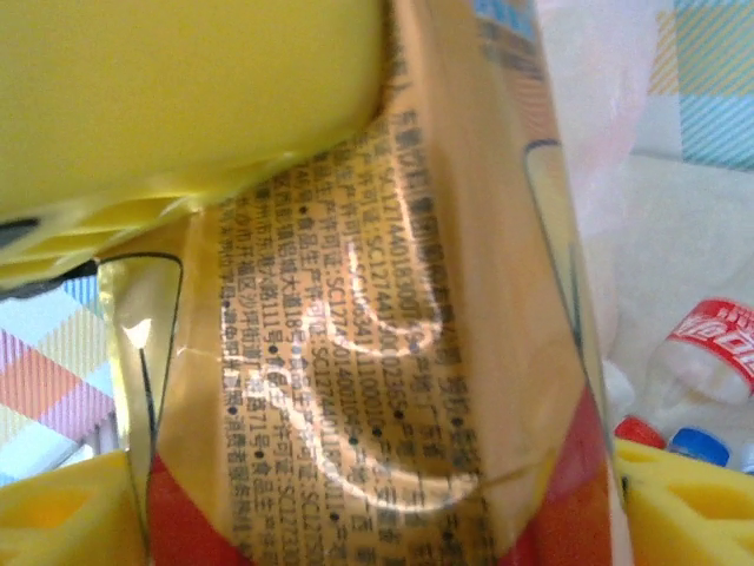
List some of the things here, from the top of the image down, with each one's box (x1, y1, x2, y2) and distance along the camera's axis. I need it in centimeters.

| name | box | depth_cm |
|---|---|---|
| plastic bottle | [615, 262, 754, 448] | 32.0 |
| plastic bottle | [602, 358, 636, 427] | 32.9 |

